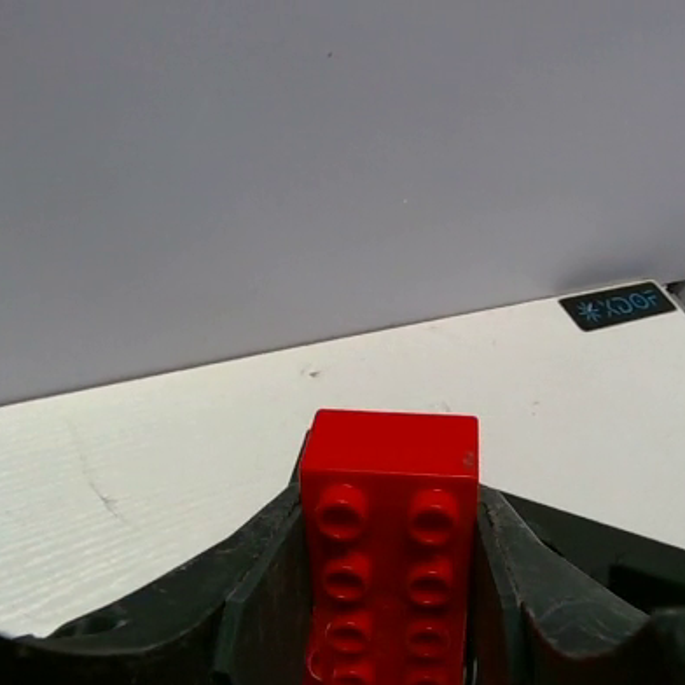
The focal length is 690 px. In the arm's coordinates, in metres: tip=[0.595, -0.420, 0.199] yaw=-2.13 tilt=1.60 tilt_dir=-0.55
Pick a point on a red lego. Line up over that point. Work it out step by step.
Red lego: at (387, 479)
Spot straight below the gripper: (394, 502)
Error right in the picture ≈ -0.008 m
Error up in the picture ≈ -0.013 m, after correcting for the viewing angle (in raw pixels, the point is above the landing spot)
Picture right, in the arm's axes = (cos(yaw), sin(yaw)) = (cos(-2.13), sin(-2.13)) = (-0.531, -0.848)
Picture up, in the arm's axes = (-sin(yaw), cos(yaw)) = (0.848, -0.531)
Move = error right × picture right + error up × picture up = -0.008 × (-0.531, -0.848) + (-0.013) × (0.848, -0.531) = (-0.007, 0.014) m
New position = tip + move = (0.595, -0.420) + (-0.007, 0.014) = (0.588, -0.406) m
Distance to move = √((-0.007)² + 0.014²) = 0.016 m
Lined up to begin with (within 0.02 m)? 0.016 < 0.02, so yes
